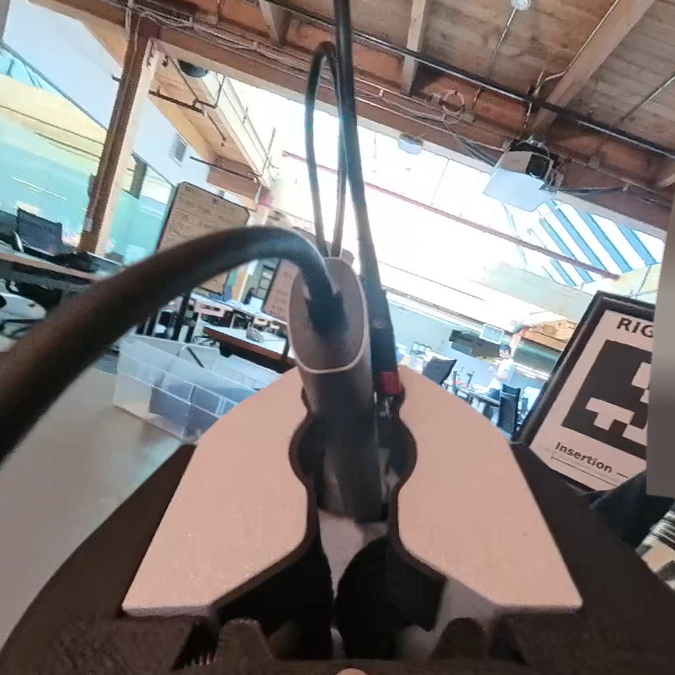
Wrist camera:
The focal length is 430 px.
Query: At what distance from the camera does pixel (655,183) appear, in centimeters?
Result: 409.3 centimeters.
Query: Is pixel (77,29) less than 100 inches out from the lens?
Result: Nope.
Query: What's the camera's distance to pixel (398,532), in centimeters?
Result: 6.9 centimeters.
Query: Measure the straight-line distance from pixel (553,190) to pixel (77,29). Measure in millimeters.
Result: 5375 millimeters.
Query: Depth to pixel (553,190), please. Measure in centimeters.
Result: 363.5 centimeters.
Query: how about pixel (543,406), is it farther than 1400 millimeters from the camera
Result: Nope.
